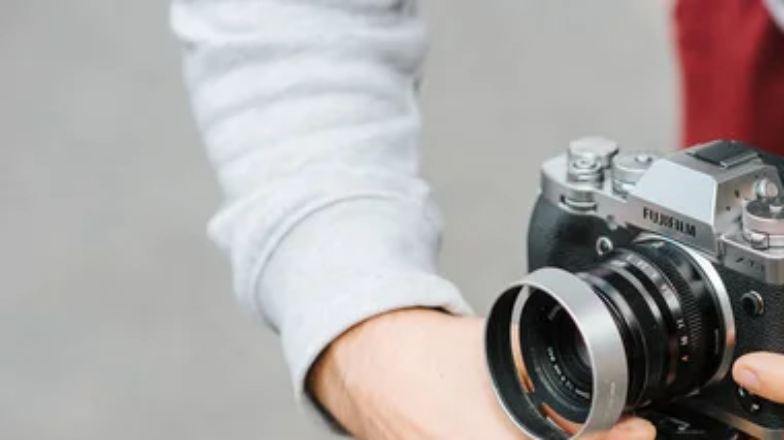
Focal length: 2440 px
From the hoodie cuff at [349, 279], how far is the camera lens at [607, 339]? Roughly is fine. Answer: 13 centimetres
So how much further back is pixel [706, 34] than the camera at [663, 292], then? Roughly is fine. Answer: 26 centimetres
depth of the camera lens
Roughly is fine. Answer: 84 centimetres
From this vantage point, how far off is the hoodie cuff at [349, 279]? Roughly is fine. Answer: 92 centimetres
